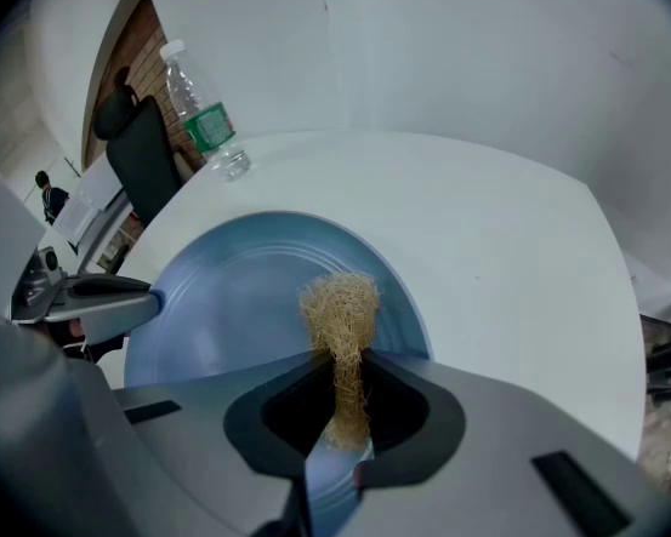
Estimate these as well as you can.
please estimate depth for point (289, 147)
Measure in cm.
28.8 centimeters

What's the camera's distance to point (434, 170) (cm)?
18.8 centimeters

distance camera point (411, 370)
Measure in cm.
7.7 centimeters

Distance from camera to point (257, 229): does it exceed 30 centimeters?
no

